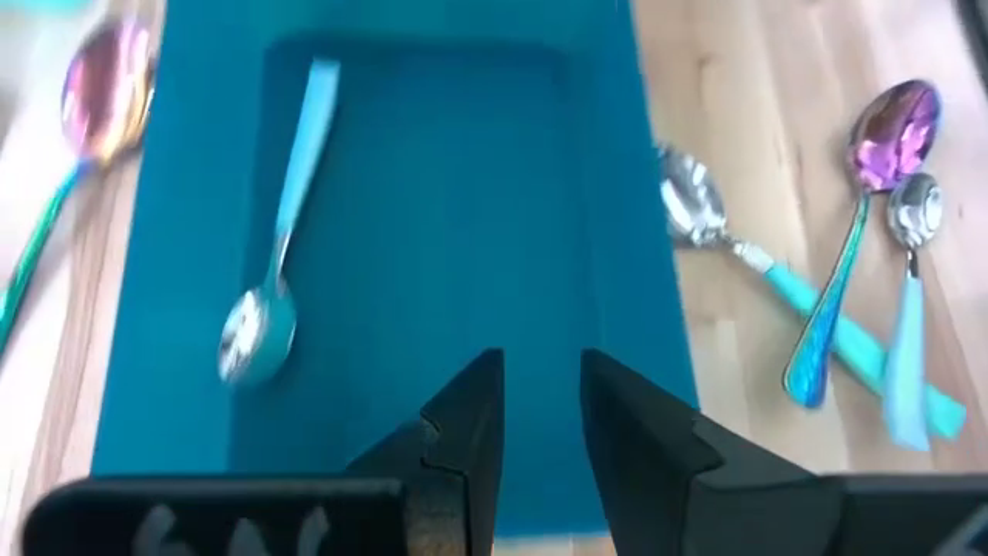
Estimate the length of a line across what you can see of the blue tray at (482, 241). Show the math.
Physical span ≈ 18.4 cm
Edges: (136, 204), (675, 284)
Span in the image = √((675 − 136)² + (284 − 204)²) = 545 px
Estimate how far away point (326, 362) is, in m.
0.219
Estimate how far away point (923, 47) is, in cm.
31.0
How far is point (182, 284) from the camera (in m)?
0.184
